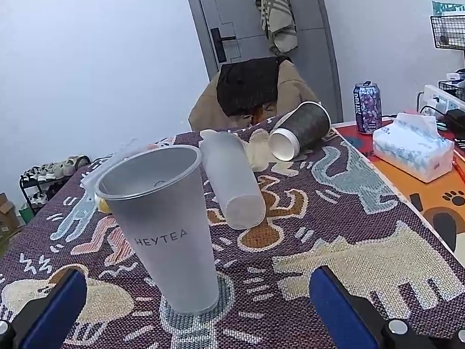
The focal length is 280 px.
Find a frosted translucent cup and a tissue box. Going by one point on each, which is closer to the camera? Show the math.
Frosted translucent cup: at (154, 191), depth ≈ 18.3 cm
Tissue box: at (409, 143), depth ≈ 35.8 cm
Depths: 18.3 < 35.8
Answer: frosted translucent cup
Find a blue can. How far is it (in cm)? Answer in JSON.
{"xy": [369, 114], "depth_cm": 52.2}
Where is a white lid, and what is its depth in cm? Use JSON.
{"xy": [284, 147], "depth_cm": 51.0}
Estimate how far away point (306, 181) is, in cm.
43.6
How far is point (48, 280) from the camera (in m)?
0.360
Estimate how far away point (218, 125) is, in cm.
120.8
